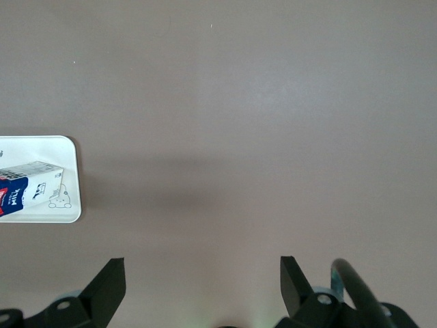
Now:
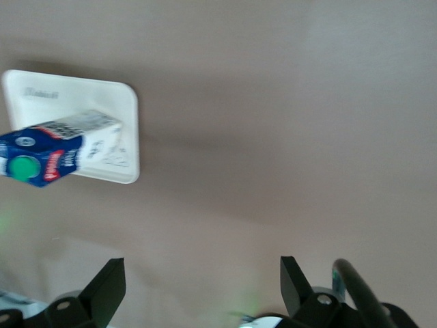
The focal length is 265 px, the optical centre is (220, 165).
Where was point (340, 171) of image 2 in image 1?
[243, 182]
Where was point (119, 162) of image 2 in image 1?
[61, 204]
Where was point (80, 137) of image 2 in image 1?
[23, 179]
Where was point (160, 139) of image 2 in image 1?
[97, 178]
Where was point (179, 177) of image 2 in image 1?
[117, 209]
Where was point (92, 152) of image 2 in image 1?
[35, 193]
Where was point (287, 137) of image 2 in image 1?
[198, 161]
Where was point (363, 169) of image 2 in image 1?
[259, 178]
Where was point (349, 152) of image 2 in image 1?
[246, 166]
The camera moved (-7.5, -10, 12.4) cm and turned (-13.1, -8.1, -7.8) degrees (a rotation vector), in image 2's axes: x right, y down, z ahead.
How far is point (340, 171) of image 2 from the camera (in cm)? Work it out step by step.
In image 1: (243, 182)
Lens distortion: small
Corrected for the turn = (243, 182) rotated by (13.1, 8.1, 7.8) degrees = (284, 126)
Shift in x = 284 - 340 = -56 px
Pixels from centre = 284 - 220 = 64 px
Depth = (focal length * move right - pixels from centre * move ahead) / shift = (265 * (-7.5) - 64 * 12.4) / (-56) = (-1987.5 - 793.6) / (-56) = -2781.1 / (-56) = 49.7 cm
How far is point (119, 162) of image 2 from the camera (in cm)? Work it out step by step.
In image 1: (61, 204)
Lens distortion: small
Corrected for the turn = (61, 204) rotated by (13.1, 8.1, 7.8) degrees = (109, 125)
Shift in y = 125 - 162 = -37 px
Pixels from centre = 125 - 165 = -40 px
Depth = (focal length * move down - pixels from centre * move ahead) / shift = (265 * (-10) - (-40) * 12.4) / (-37) = (-2650 - (-496)) / (-37) = -2154 / (-37) = 58.2 cm
